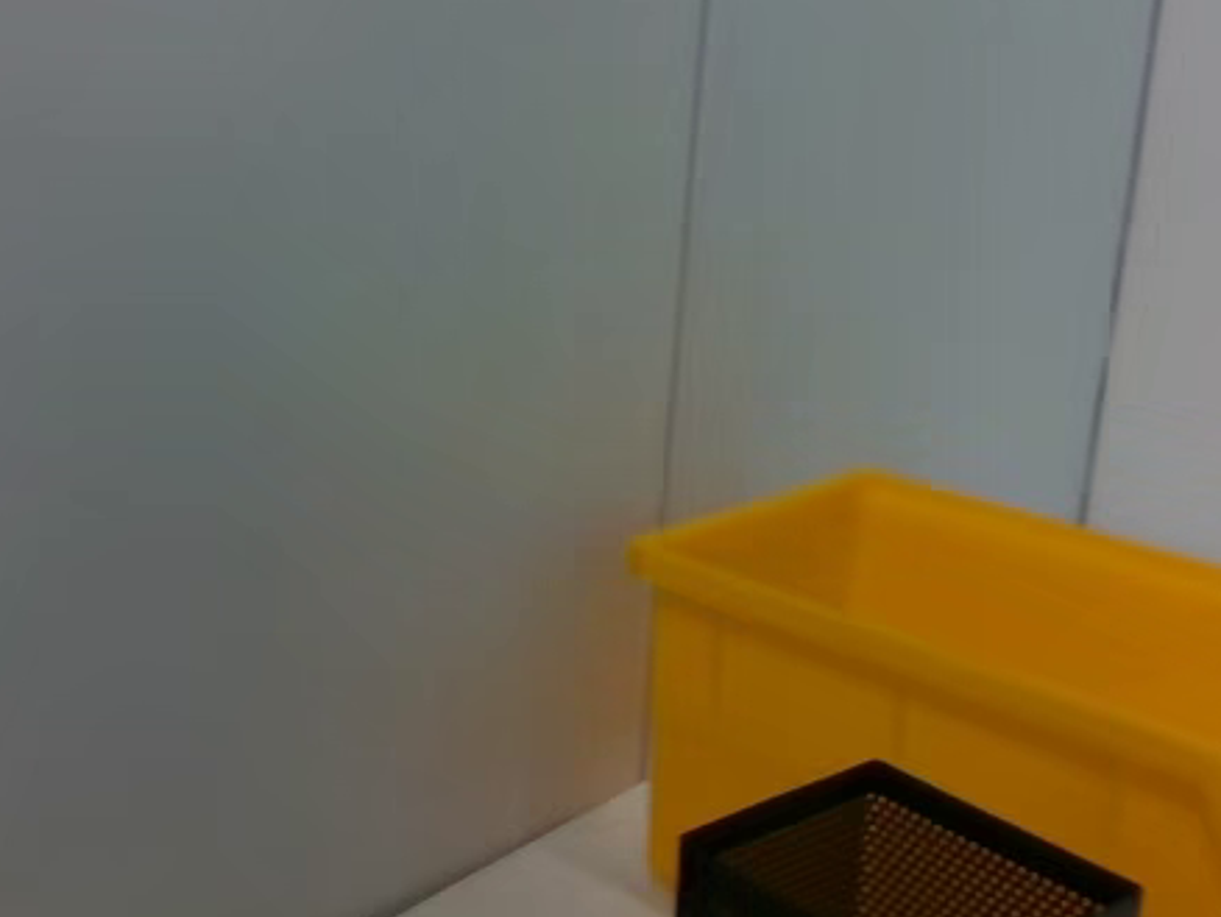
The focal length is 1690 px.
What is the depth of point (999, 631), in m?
0.599
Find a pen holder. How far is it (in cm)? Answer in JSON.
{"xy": [896, 915], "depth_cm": 42.6}
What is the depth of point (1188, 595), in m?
0.553
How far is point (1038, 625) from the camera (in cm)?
58.9
